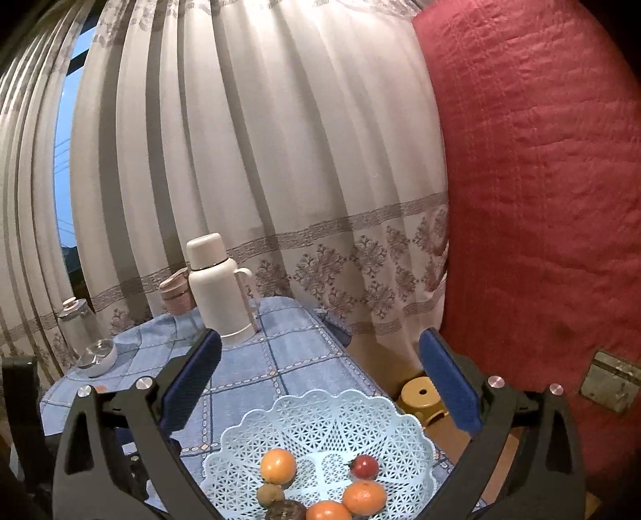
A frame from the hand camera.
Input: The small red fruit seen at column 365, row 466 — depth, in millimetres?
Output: Close to 172 millimetres.
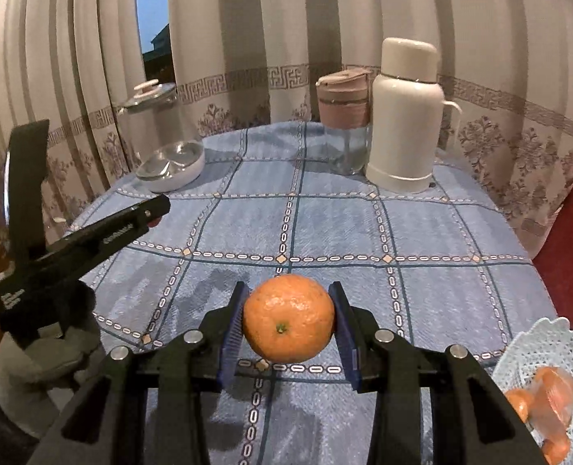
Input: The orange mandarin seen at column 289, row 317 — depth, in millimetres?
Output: Close to 90 millimetres.
